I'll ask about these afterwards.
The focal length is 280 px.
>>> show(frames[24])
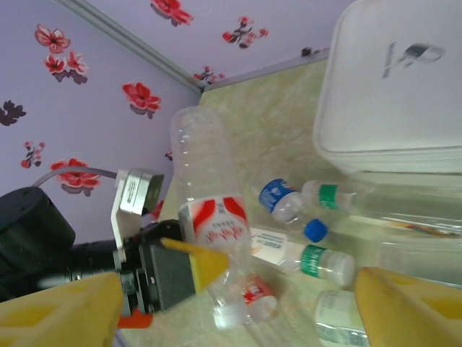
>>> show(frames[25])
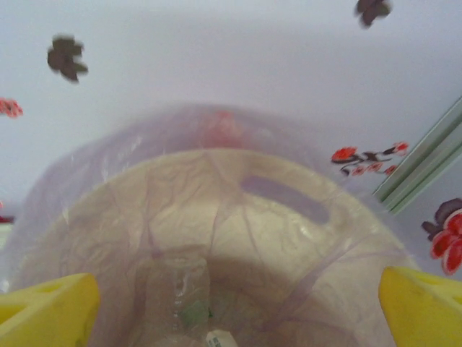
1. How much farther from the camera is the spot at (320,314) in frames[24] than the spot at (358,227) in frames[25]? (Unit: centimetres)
9 centimeters
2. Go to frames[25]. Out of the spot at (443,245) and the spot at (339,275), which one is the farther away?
the spot at (443,245)
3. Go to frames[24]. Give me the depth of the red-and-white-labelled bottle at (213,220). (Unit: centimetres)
approx. 27 centimeters
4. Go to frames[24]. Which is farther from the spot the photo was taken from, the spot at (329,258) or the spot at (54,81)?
the spot at (54,81)
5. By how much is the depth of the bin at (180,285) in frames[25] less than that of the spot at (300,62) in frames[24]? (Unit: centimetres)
25 centimeters
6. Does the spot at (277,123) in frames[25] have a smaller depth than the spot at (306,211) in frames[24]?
yep
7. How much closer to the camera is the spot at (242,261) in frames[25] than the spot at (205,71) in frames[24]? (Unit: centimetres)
45 centimeters
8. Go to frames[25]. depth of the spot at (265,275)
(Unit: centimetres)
approx. 35 centimeters
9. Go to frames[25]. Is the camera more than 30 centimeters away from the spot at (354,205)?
nope
